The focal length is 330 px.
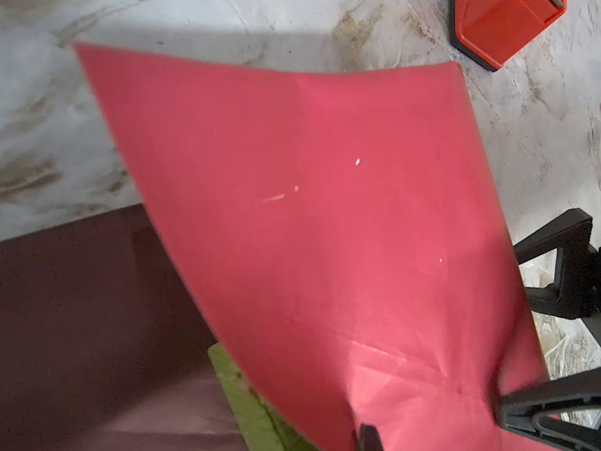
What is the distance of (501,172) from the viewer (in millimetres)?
274

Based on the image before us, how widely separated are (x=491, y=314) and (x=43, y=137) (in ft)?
0.610

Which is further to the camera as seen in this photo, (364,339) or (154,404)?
(154,404)

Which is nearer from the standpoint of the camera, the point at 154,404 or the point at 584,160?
the point at 154,404

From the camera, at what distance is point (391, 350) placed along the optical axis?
0.354 feet

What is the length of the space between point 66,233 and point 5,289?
0.95 inches

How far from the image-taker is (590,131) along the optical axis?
0.371m

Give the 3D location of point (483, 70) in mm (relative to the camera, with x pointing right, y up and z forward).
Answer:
(162, 127, 281)

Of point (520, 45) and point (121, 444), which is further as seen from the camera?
point (520, 45)

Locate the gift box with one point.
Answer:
[267,434]

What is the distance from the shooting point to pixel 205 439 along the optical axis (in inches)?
5.78

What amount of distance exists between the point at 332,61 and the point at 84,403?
198 mm

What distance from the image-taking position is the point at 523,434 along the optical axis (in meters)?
0.114

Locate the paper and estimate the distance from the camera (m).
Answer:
(329,228), 0.111 m

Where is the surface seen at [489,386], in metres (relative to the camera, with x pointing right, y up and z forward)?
(0.078, -0.062, 0.120)

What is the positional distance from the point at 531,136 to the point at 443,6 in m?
0.143

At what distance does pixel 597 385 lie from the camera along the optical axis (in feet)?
0.314

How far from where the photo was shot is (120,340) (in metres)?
0.142

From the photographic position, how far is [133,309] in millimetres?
146
